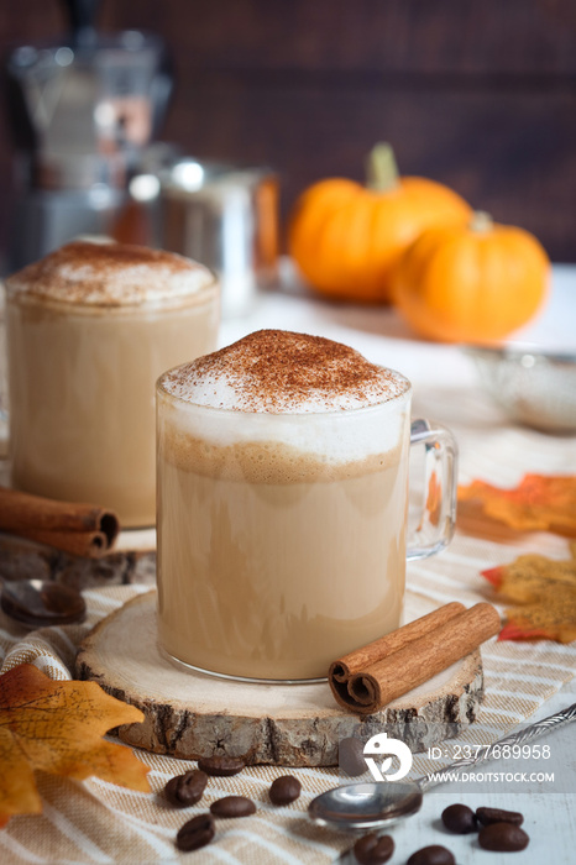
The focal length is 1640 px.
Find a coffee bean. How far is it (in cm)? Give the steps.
Pixel: (503, 838)
Edges: (478, 835), (529, 839)
Size in pixels = √((529 - 478)² + (839 - 835)²) = 51 px
Real size ≈ 1.4 cm
Depth = focal length · real size / size in pixels = 1640 · 1.4 / 51 = 45.0 cm
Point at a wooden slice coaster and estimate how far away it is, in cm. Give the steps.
Pixel: (258, 706)
Edges: (77, 676), (470, 721)
Size in pixels = √((470 - 77)² + (721 - 676)²) = 396 px
Real size ≈ 12.1 cm
Depth = focal length · real size / size in pixels = 1640 · 12.1 / 396 = 50.1 cm
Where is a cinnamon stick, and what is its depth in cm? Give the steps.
Pixel: (414, 658)
Edges: (336, 700), (497, 612)
Size in pixels = √((497 - 336)² + (700 - 612)²) = 183 px
Real size ≈ 5.7 cm
Depth = focal length · real size / size in pixels = 1640 · 5.7 / 183 = 51.1 cm
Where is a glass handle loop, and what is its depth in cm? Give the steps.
Pixel: (435, 489)
Edges: (430, 555), (438, 424)
Size in pixels = √((438 - 430)² + (555 - 424)²) = 131 px
Real size ≈ 4.5 cm
Depth = focal length · real size / size in pixels = 1640 · 4.5 / 131 = 56.3 cm
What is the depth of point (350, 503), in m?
0.504
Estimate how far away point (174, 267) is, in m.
0.620
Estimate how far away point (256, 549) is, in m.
0.500
